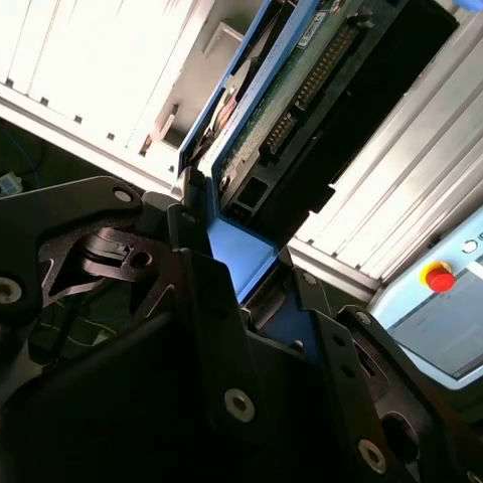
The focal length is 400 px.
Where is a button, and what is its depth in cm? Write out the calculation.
Pixel: (439, 279)
Edges: (430, 270), (449, 289)
Size in the image = √((449 - 430)² + (289 - 270)²) = 27 px
Physical size ≈ 3.1 cm
Depth = focal length × physical size / size in the image = 400 × 3.1 / 27 = 45.9 cm
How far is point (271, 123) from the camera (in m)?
0.125
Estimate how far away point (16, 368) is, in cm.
6.9
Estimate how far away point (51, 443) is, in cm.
5.5
